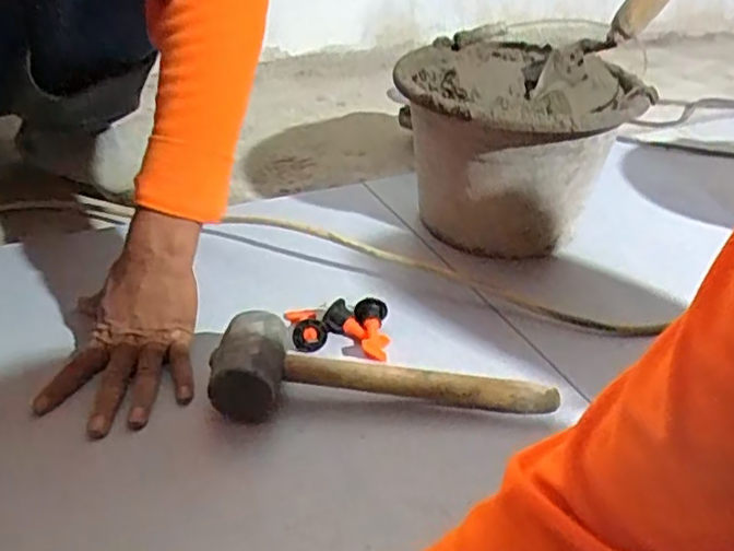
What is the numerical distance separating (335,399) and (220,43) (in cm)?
33.2

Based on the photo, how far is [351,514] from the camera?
1.751 feet

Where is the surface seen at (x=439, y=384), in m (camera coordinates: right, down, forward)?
(0.063, 0.094, 0.608)

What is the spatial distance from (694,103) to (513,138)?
34.95 inches

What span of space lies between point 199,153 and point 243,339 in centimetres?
17.8

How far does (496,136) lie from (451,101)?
0.202 ft

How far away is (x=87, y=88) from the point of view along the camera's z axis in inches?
31.33

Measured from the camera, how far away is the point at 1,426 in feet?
1.869

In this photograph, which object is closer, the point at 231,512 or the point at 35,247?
the point at 231,512

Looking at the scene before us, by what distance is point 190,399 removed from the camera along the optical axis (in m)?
0.613

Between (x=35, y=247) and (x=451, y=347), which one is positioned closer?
(x=451, y=347)

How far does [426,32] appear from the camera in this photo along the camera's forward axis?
1.550 m

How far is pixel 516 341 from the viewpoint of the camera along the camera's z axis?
725mm

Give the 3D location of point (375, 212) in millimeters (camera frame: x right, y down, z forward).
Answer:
(11, -85, 950)

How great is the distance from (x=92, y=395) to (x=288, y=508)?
19.8cm

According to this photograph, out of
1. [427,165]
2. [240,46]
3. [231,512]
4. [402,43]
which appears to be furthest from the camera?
[402,43]

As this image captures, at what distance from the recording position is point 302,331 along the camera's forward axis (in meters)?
0.670

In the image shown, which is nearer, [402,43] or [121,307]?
[121,307]

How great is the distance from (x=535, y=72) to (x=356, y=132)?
0.485m

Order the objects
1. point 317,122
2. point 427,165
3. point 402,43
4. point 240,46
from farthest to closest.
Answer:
point 402,43
point 317,122
point 427,165
point 240,46

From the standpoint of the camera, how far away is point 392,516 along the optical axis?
0.533 metres

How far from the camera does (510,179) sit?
76.9 centimetres

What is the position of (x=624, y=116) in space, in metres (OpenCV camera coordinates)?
(0.269, -0.166, 0.733)
